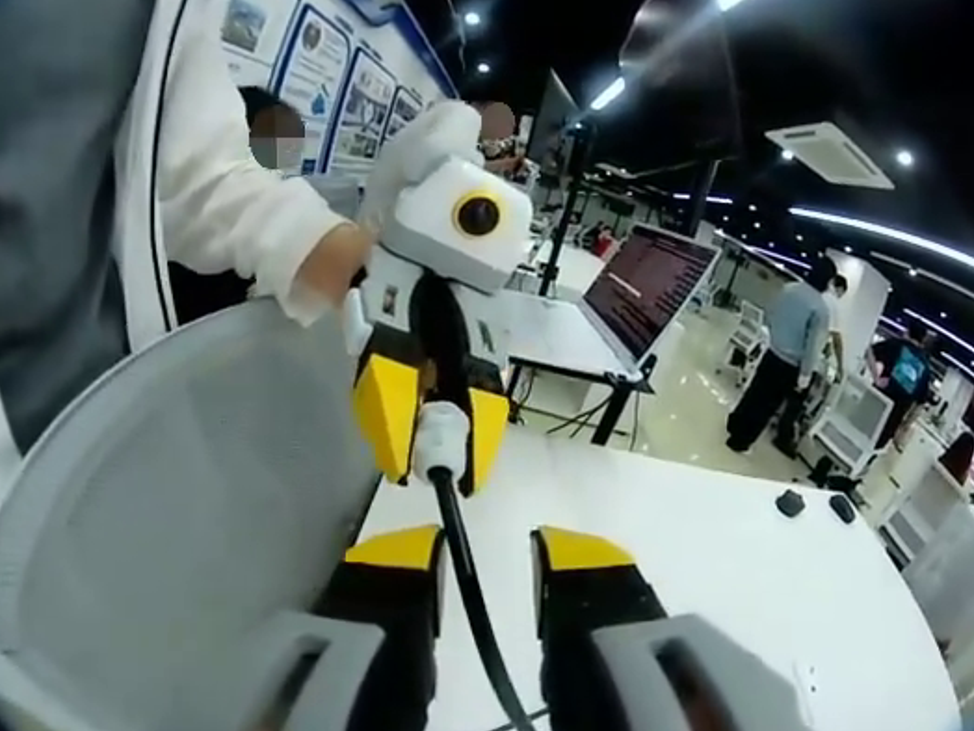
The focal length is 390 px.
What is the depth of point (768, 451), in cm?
261.9
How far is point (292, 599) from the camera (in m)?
0.269
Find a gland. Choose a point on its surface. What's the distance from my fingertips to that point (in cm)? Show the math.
Where the fingertips would meet: pixel (506, 533), depth: about 12.5 cm
Gland: pixel (441, 436), depth: about 13.6 cm
Forward = object depth - fingertip depth = 13.6 - 12.5 = 1.1 cm
Right of the fingertips: about -2.3 cm
Down from the fingertips: about -3.3 cm
Distance = sqrt(forward^2 + right^2 + down^2) = sqrt(1.1^2 + (-2.3)^2 + (-3.3)^2) = 4.2 cm
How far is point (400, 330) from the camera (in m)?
0.171
